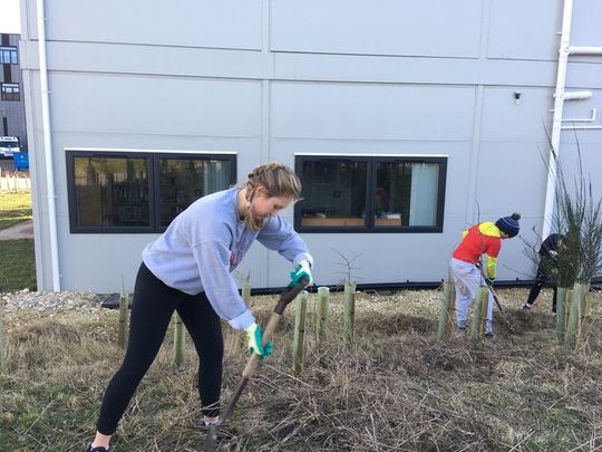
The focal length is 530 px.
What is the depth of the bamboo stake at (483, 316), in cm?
412.5
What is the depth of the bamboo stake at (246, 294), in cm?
407.8
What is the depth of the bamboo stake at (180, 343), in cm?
349.4
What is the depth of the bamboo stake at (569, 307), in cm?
427.7
